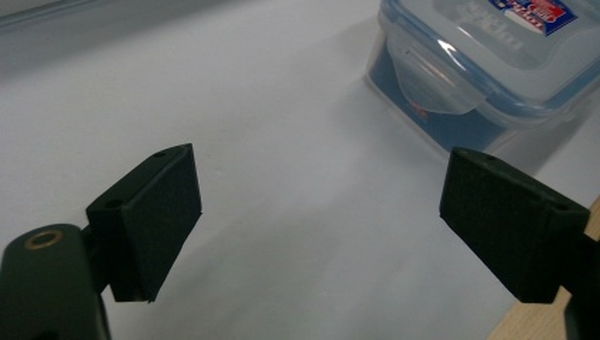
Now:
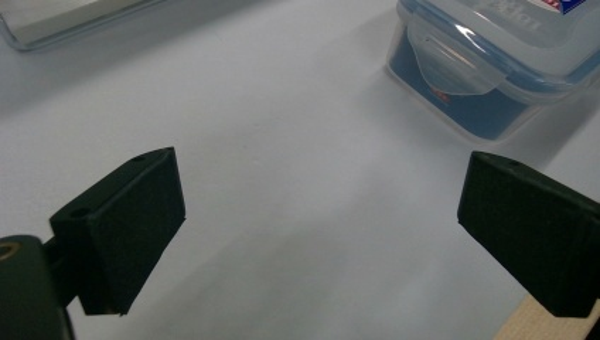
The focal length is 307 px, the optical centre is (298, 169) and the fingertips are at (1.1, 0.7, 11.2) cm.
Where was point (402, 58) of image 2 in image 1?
[382, 70]
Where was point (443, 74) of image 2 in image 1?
[422, 90]
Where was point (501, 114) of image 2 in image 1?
[479, 135]
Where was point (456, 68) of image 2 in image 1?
[435, 85]
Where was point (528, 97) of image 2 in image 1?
[506, 120]
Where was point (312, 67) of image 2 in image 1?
[288, 72]
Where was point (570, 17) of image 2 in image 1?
[553, 40]
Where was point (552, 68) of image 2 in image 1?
[532, 92]
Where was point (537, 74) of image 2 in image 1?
[516, 97]
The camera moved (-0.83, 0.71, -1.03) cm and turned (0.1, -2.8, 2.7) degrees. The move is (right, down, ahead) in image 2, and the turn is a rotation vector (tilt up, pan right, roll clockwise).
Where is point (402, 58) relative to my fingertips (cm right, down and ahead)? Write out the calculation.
Same point in image 1: (382, 70)
Lens distortion: small
Without the rotation = (382, 70) rotated by (-0.1, 2.8, -2.7) degrees = (393, 65)
Shift in x = 393 − 402 = -9 px, too small to triangulate
Estimated depth ≈ 17.7 cm
Right of the camera = (x − centre x) × depth ÷ focal length = (402 − 298) × 17.7 ÷ 307 = 6.0 cm
Down from the camera = (y − centre y) × depth ÷ focal length = (58 − 169) × 17.7 ÷ 307 = -6.4 cm
From the fingertips = (right, down, depth) − fingertips = (6.0, -6.4, 17.7) − (1.1, 0.7, 11.2) = (4.9, -7.1, 6.5) cm
If I closed now, would that point be between the fingertips? no
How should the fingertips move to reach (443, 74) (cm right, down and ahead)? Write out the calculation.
Same point in image 1: (422, 90)
Lens distortion: small
Without the rotation = (422, 90) rotated by (-0.1, 2.8, -2.7) degrees = (436, 83)
Shift in y = 83 − 74 = 9 px, too small to triangulate
Estimated depth ≈ 15.2 cm
Right of the camera = (x − centre x) × depth ÷ focal length = (443 − 298) × 15.2 ÷ 307 = 7.2 cm
Down from the camera = (y − centre y) × depth ÷ focal length = (74 − 169) × 15.2 ÷ 307 = -4.7 cm
From the fingertips = (right, down, depth) − fingertips = (7.2, -4.7, 15.2) − (1.1, 0.7, 11.2) = (6.1, -5.4, 4.0) cm
If I closed now, would that point be between the fingertips? no
